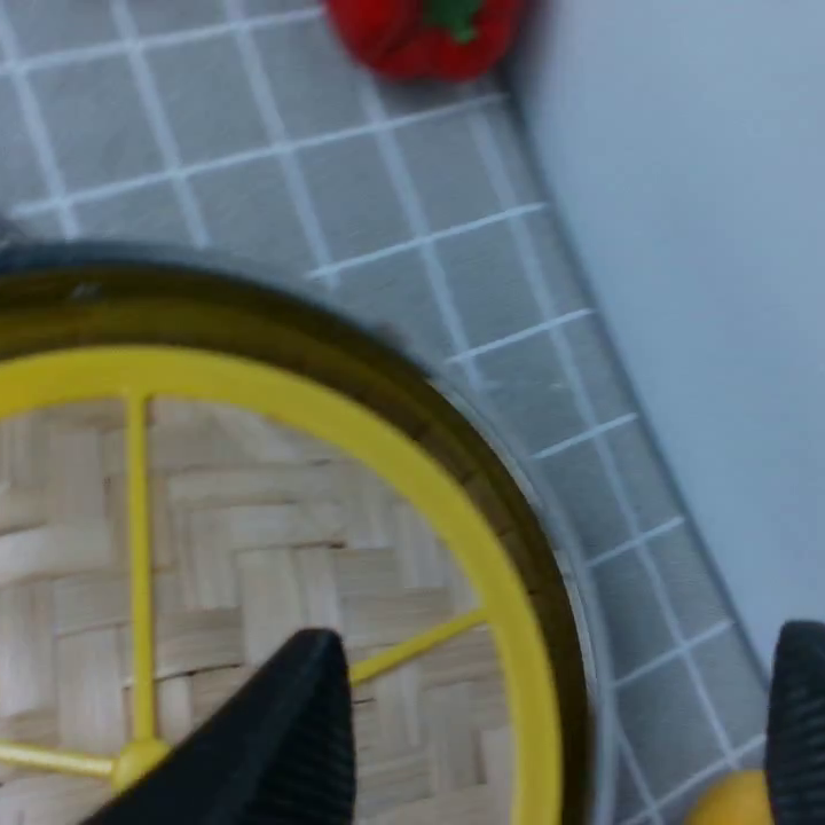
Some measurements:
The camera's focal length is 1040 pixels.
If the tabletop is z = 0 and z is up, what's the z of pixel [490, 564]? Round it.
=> 3 inches
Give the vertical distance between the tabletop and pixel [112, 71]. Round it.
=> 0 inches
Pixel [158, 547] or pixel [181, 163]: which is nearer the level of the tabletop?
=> pixel [181, 163]
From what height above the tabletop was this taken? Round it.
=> 14 inches
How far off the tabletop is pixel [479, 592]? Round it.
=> 3 inches
